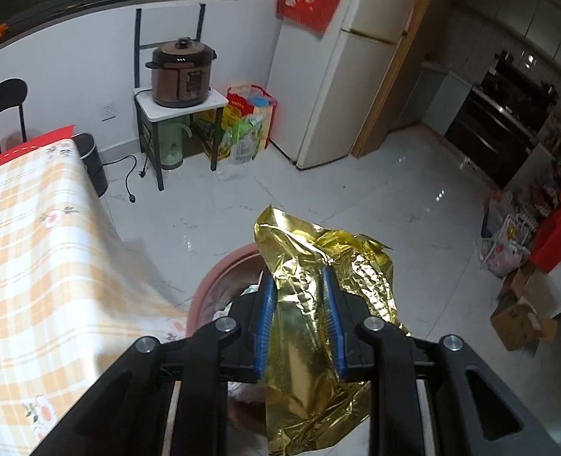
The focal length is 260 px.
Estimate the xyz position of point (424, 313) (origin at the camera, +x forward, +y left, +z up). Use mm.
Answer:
(1118, -709, -437)

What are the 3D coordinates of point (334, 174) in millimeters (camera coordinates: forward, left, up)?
(1621, -343, 342)

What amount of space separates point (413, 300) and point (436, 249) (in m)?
0.451

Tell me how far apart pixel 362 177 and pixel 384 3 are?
3.648 feet

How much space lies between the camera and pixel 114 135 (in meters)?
1.199

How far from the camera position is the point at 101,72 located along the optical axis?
2.876ft

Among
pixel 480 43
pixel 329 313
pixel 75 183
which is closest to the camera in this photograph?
pixel 329 313

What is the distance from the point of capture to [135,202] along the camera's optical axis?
45.95 inches

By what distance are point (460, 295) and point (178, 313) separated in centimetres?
150.7

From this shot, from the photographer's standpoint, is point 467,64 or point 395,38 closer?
point 395,38

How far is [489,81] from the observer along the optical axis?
185.5cm

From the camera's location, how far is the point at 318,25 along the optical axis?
0.960 m

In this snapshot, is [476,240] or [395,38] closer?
[395,38]

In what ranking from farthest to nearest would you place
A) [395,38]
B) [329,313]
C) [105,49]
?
1. [395,38]
2. [105,49]
3. [329,313]

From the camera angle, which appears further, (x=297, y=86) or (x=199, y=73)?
(x=297, y=86)

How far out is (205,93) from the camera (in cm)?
102.3

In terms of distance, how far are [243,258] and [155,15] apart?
1.267m

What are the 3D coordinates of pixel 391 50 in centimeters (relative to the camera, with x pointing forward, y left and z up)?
(111.1, -60.2, 97.7)

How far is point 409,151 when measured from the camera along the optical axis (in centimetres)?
208.5

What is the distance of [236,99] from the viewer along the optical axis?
1.428 meters

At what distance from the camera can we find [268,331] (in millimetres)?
89

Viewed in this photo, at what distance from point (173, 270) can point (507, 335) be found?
1.854 metres

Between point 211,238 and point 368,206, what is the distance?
3.010ft
